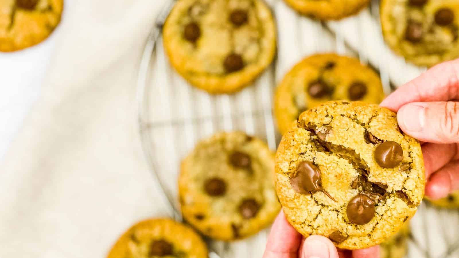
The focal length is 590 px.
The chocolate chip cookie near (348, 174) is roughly 7.4 centimetres across.
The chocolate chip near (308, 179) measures 1.6 centimetres across.
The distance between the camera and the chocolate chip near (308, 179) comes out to 28.6 centimetres.
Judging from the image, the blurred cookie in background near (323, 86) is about 6.9 centimetres long.
